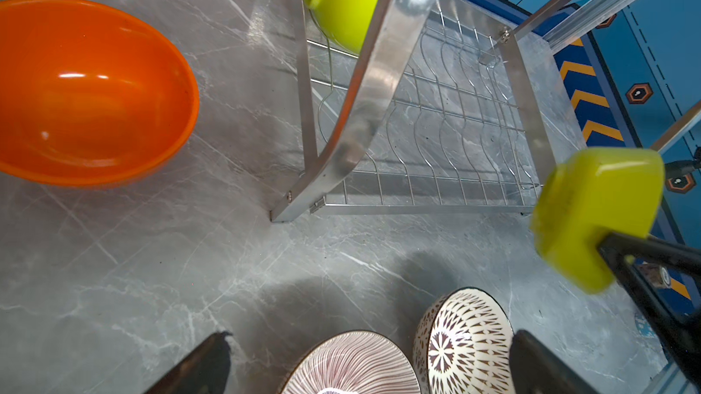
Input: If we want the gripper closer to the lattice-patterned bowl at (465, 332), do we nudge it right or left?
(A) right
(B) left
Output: (A) right
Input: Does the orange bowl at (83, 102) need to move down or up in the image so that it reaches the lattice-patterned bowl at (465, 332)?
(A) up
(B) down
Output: (B) down
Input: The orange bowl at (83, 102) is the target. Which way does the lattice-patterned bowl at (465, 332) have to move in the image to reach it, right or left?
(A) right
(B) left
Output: (B) left
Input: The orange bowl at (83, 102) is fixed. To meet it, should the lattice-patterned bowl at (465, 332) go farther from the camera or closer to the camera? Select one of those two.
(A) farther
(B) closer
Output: (B) closer
